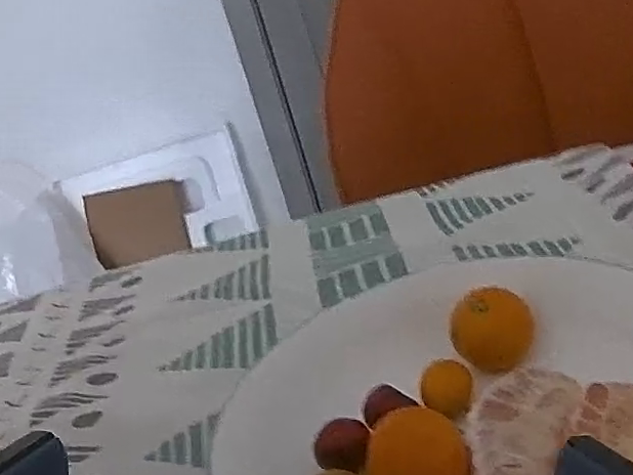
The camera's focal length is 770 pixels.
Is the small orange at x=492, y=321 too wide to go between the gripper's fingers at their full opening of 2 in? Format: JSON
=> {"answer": false}
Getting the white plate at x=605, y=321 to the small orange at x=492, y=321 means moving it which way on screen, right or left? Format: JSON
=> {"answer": "left"}
